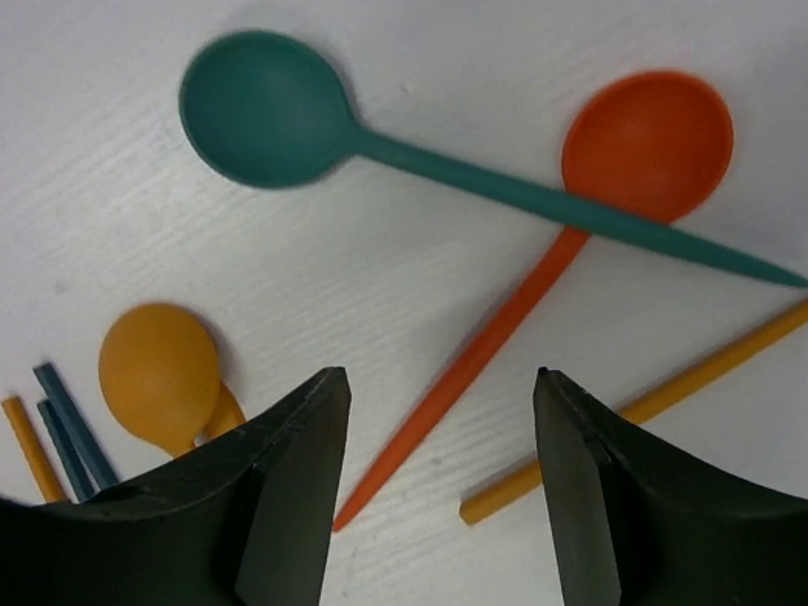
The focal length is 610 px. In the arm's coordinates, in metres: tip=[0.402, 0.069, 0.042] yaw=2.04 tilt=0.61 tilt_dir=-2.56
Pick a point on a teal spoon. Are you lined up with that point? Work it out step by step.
Teal spoon: pixel (267, 116)
Where the gripper would land, going straight down: (450, 335)
Gap right in the picture ≈ -0.048 m
Gap up in the picture ≈ 0.065 m
Picture right, in the arm's axes = (cos(yaw), sin(yaw)) = (cos(2.04), sin(2.04)) = (-0.452, 0.892)
Picture up, in the arm's axes = (-sin(yaw), cos(yaw)) = (-0.892, -0.452)
Move = gap right × picture right + gap up × picture up = -0.048 × (-0.452, 0.892) + 0.065 × (-0.892, -0.452) = (-0.036, -0.072) m
Target = tip + move = (0.402, 0.069) + (-0.036, -0.072) = (0.366, -0.003) m
Distance to move = √((-0.036)² + (-0.072)²) = 0.080 m
Lined up (within 0.02 m)? 0.080 ≥ 0.02, so no
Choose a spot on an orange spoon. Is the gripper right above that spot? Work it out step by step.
Orange spoon: pixel (648, 147)
Where the gripper would land, going straight down: (450, 335)
Gap right in the picture ≈ 0.055 m
Gap up in the picture ≈ 0.055 m
Picture right, in the arm's axes = (cos(yaw), sin(yaw)) = (cos(2.04), sin(2.04)) = (-0.452, 0.892)
Picture up, in the arm's axes = (-sin(yaw), cos(yaw)) = (-0.892, -0.452)
Move = gap right × picture right + gap up × picture up = 0.055 × (-0.452, 0.892) + 0.055 × (-0.892, -0.452) = (-0.074, 0.024) m
Target = tip + move = (0.402, 0.069) + (-0.074, 0.024) = (0.328, 0.093) m
Distance to move = √((-0.074)² + 0.024²) = 0.078 m
Lined up (within 0.02 m)? 0.078 ≥ 0.02, so no
